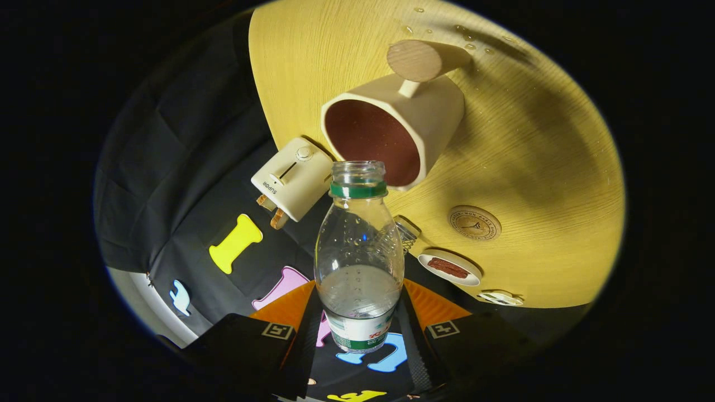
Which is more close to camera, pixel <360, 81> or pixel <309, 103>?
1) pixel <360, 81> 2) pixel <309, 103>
1
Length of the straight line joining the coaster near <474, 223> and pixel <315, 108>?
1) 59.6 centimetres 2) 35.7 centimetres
2
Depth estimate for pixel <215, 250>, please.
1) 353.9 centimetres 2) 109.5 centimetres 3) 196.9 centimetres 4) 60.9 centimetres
4
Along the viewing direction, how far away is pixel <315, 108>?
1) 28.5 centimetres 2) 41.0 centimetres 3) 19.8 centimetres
1
